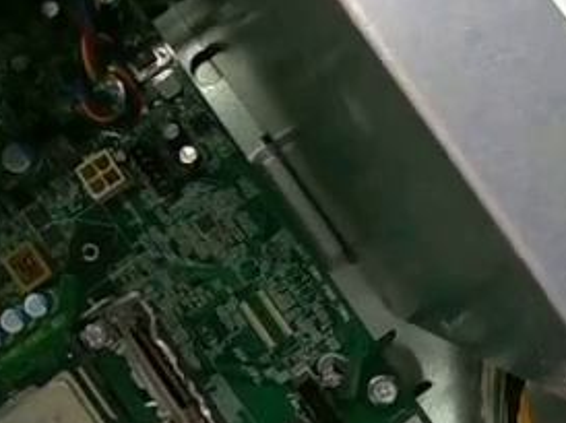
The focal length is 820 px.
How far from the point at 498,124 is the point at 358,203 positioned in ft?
0.275

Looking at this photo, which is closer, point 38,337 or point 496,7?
point 496,7

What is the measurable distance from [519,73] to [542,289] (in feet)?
0.075

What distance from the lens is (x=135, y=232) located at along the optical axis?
0.227 metres

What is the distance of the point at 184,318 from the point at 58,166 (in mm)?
54

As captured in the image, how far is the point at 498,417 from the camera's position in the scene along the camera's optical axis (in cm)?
22.0

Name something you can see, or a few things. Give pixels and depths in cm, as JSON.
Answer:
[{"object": "grey power supply", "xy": [554, 7], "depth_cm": 8.6}]

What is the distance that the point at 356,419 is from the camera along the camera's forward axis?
0.227m

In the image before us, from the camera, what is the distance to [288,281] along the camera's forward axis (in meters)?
0.228

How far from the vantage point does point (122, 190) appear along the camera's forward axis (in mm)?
227

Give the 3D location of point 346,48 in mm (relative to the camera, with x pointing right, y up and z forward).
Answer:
(7, 19, 97)

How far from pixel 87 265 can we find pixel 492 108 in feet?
0.528

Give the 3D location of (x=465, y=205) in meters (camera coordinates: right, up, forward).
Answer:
(0.021, 0.001, 0.093)

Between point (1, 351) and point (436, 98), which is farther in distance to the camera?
point (1, 351)

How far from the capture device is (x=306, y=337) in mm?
227

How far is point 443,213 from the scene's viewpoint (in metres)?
0.105

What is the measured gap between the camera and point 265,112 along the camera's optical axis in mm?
214
